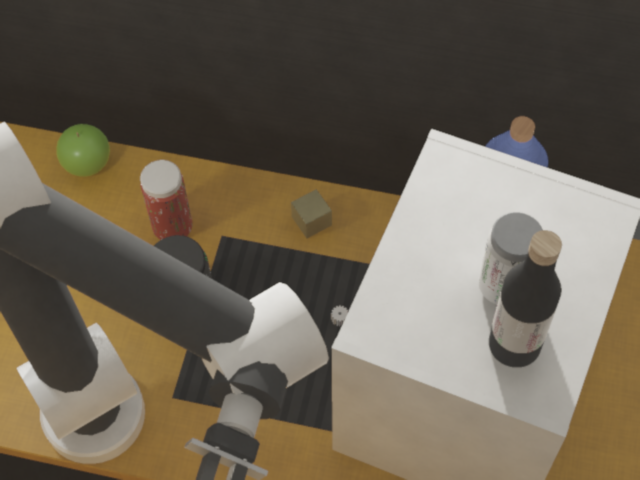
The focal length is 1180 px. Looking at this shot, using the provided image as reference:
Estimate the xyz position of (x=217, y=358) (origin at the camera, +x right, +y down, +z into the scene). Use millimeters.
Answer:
(-113, 131, 1297)

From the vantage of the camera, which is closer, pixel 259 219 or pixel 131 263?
pixel 131 263

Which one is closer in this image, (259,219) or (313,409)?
(313,409)

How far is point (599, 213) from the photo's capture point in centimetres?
141.4

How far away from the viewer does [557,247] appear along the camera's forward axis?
1.128 m

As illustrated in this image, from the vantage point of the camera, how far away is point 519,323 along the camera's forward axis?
122.2cm

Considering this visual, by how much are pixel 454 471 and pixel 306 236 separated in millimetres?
457

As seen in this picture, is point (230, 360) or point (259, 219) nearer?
point (230, 360)

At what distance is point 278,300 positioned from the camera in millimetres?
1334

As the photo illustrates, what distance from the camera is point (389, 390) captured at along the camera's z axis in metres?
1.367

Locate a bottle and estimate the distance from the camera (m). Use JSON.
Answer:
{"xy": [527, 303], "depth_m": 1.189}

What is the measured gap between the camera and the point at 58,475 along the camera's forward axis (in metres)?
2.384

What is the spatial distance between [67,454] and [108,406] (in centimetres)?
12.7

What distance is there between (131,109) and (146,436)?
2.801 ft

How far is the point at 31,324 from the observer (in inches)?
53.96

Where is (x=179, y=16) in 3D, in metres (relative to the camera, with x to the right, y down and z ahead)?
(-0.241, -0.383, 2.014)

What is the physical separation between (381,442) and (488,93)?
733 millimetres

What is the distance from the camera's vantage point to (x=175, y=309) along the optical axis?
1283 millimetres
